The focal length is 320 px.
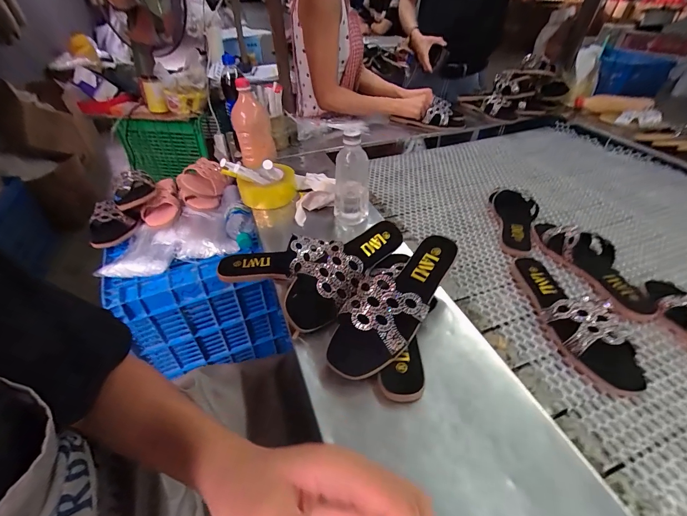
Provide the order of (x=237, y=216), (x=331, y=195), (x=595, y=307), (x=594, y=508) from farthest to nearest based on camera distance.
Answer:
(x=237, y=216) → (x=331, y=195) → (x=595, y=307) → (x=594, y=508)

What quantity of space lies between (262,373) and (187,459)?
0.298 m

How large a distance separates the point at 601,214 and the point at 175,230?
96.3 cm

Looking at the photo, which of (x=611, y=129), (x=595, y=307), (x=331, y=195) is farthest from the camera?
(x=611, y=129)

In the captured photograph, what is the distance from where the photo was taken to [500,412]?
365mm

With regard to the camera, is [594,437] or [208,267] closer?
[594,437]

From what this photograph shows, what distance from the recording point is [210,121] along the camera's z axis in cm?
147.1

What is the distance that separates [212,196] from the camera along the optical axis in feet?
2.637

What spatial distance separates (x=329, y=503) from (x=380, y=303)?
22.8 cm

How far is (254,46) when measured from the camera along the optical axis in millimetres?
1679

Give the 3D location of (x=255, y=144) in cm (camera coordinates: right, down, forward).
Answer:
(-20.5, -26.4, 75.5)

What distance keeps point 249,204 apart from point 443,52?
3.212 ft

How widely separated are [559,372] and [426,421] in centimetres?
20.6

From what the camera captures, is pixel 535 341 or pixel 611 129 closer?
pixel 535 341

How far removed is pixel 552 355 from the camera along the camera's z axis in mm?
451

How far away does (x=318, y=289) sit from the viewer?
1.438 feet

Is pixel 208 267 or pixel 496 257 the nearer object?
pixel 496 257

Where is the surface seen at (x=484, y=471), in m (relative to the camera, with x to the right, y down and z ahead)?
(0.144, 0.218, 0.330)

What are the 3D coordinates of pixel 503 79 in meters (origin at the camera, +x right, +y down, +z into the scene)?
(0.528, -0.587, 1.065)

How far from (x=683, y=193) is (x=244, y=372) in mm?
1041

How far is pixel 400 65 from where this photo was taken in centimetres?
166.9

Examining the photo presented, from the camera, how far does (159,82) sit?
1.307m

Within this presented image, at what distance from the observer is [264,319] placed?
84.1 cm
